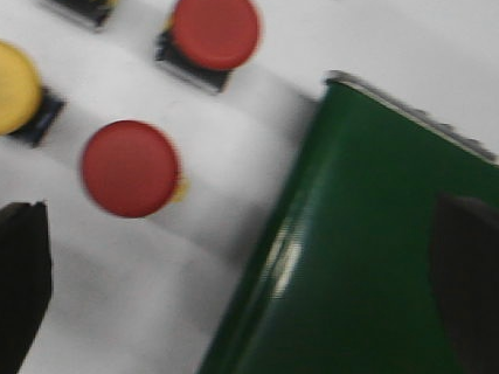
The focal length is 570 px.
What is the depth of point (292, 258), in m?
0.235
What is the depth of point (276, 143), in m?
0.307
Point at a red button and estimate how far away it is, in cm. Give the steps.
Position in the image: (130, 161)
Endpoints: (82, 168), (179, 168)
Size in pixels = 179 - 82 = 97 px
Actual size ≈ 3.6 cm
Distance from the camera = focal length · actual size / size in pixels = 570 · 3.6 / 97 = 21.2 cm
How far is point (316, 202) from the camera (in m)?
0.239
